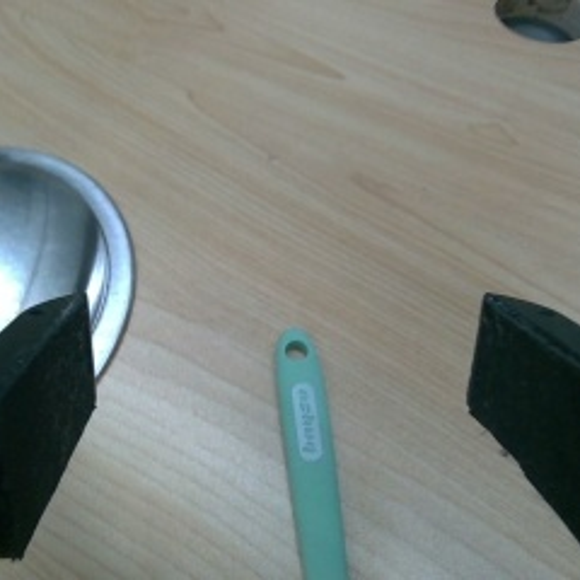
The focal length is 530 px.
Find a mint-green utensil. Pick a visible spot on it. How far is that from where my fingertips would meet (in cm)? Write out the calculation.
Where the fingertips would meet: at (279, 320), depth ≈ 11.2 cm
Mint-green utensil: at (312, 457), depth ≈ 15.7 cm
Ahead = object depth − fingertip depth = 15.7 − 11.2 = 4.5 cm
Right of the fingertips ≈ 1.4 cm
Down from the fingertips ≈ 4.4 cm
Straight-line distance = √(ahead² + right² + down²) = √(4.5² + 1.4² + 4.4²) = 6.4 cm
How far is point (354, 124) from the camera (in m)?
0.238
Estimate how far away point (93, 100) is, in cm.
25.3
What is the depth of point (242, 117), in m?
0.243
